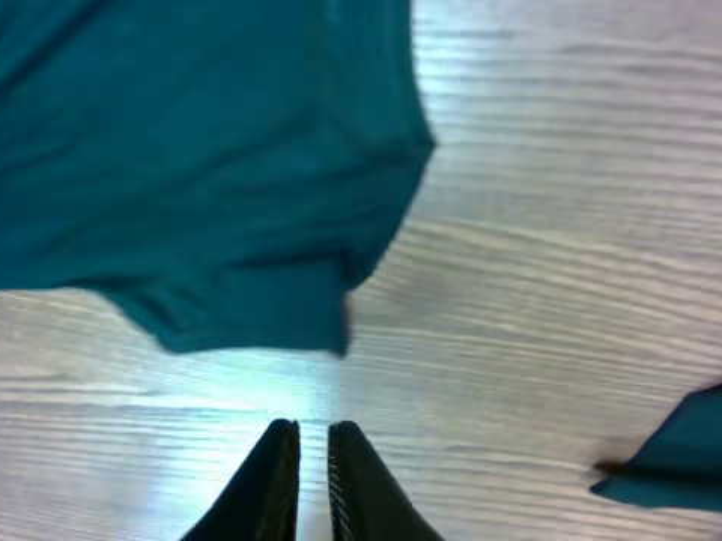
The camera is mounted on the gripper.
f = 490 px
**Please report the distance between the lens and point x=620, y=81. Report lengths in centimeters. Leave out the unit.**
31.4

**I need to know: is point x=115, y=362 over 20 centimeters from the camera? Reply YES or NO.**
YES

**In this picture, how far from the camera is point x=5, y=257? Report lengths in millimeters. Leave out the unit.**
337

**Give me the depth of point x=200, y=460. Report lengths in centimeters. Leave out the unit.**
37.5

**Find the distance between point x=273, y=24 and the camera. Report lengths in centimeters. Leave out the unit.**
30.4

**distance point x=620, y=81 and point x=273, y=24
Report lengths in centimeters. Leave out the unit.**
21.8

